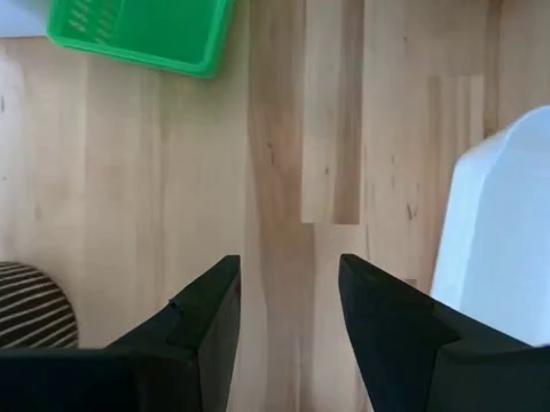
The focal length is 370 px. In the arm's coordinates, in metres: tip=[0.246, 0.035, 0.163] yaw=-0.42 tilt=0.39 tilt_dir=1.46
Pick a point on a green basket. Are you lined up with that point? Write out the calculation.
Green basket: pixel (164, 34)
Going straight down, the gripper lands at: (303, 238)
Offset right in the image: about -0.111 m
Offset up in the image: about 0.166 m
Image right, in the arm's axes = (cos(yaw), sin(yaw)) = (cos(-0.42), sin(-0.42)) = (0.913, -0.408)
Image up, in the arm's axes = (-sin(yaw), cos(yaw)) = (0.408, 0.913)
Move = offset right * image right + offset up * image up = -0.111 * (0.913, -0.408) + 0.166 * (0.408, 0.913) = (-0.034, 0.197) m
Target = tip + move = (0.246, 0.035) + (-0.034, 0.197) = (0.212, 0.232) m
Distance to move = sqrt((-0.034)^2 + 0.197^2) = 0.200 m
Lined up (within 0.02 m)? 0.200 >= 0.02, so no
